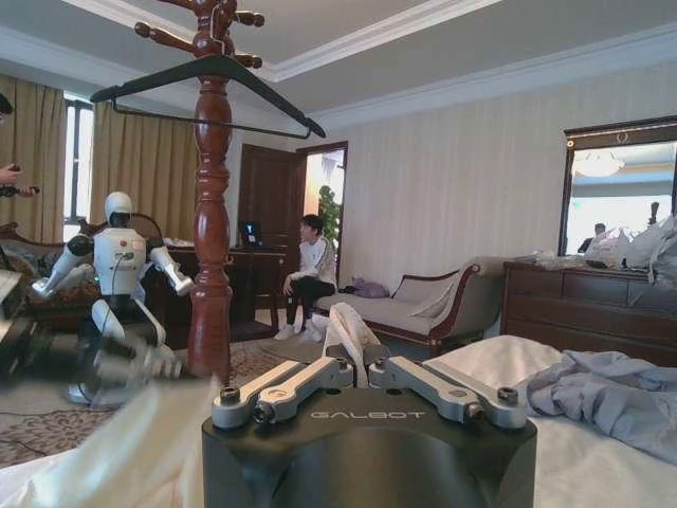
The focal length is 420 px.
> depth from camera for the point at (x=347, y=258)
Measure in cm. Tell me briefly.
The point at (x=347, y=258) sits 483.1 centimeters from the camera.
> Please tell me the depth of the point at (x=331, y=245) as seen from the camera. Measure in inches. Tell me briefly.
From where the picture was taken, the point at (x=331, y=245) is about 159.9 inches away.
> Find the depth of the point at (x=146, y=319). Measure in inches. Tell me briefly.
In camera coordinates, the point at (x=146, y=319) has a depth of 91.3 inches.
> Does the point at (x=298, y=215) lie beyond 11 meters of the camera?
No
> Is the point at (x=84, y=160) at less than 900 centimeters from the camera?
Yes
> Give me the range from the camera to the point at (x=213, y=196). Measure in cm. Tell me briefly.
The camera is separated from the point at (x=213, y=196) by 90.4 centimeters.
